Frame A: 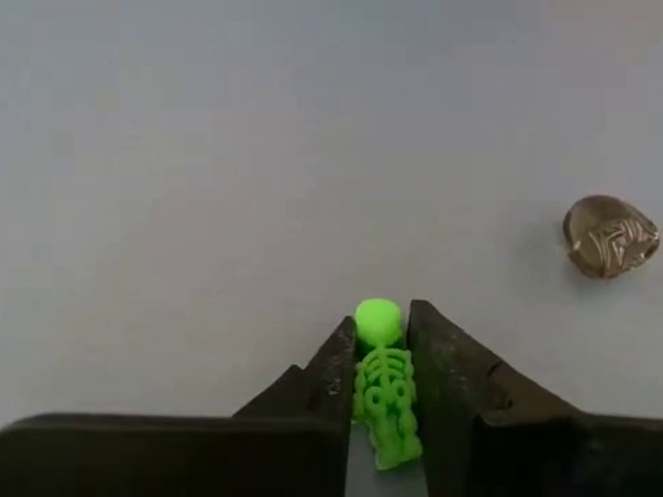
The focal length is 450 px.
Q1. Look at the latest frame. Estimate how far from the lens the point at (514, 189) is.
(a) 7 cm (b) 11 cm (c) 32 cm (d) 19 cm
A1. b

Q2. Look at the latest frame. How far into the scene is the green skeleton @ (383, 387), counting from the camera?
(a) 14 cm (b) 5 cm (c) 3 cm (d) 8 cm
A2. d

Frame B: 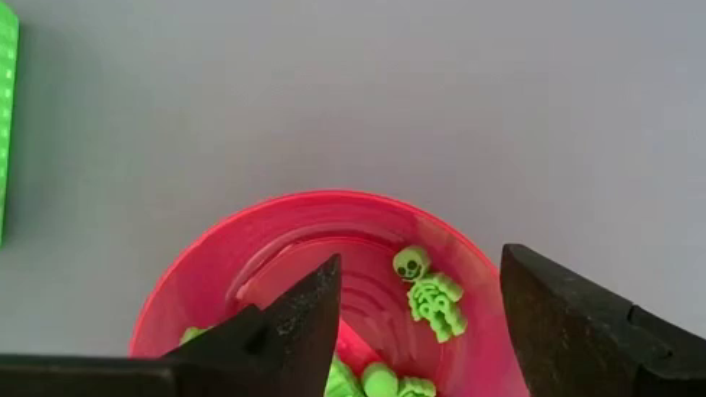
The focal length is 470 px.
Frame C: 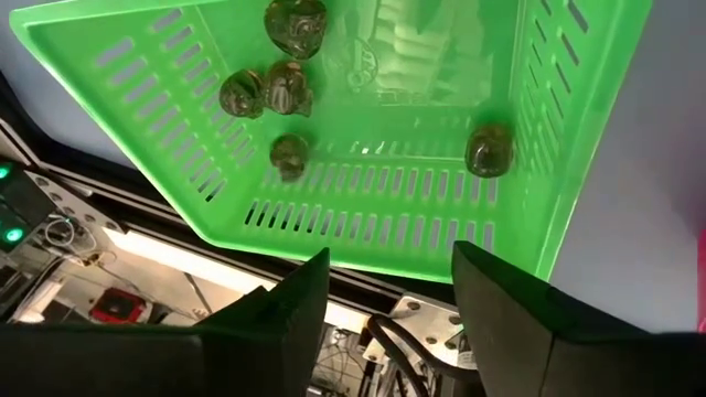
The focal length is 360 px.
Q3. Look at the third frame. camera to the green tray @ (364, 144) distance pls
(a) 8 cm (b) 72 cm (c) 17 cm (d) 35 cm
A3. c

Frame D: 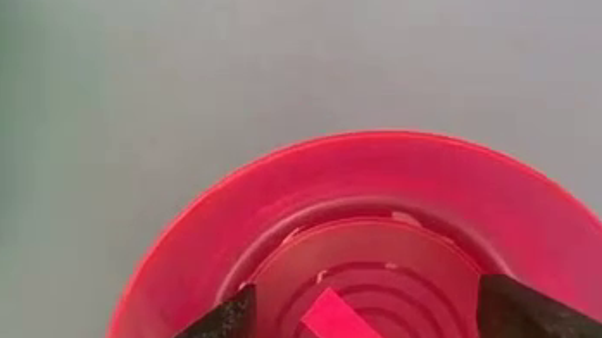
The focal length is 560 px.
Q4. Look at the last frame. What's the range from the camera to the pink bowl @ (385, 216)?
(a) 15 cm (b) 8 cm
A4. a

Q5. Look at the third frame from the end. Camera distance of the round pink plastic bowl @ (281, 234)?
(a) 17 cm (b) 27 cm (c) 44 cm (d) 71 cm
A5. a

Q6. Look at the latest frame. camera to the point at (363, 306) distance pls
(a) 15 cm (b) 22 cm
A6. a

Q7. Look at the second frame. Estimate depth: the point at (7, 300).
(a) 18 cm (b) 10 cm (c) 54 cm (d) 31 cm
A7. a

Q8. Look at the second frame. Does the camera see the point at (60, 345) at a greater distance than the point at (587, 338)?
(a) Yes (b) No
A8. a

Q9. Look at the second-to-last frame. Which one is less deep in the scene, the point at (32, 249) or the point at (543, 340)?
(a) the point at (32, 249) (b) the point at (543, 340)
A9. b

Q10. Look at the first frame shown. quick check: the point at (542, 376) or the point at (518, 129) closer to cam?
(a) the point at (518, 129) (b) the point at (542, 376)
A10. b

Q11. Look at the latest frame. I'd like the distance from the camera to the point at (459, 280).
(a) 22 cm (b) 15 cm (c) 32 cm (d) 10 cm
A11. b

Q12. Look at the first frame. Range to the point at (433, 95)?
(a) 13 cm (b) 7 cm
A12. a

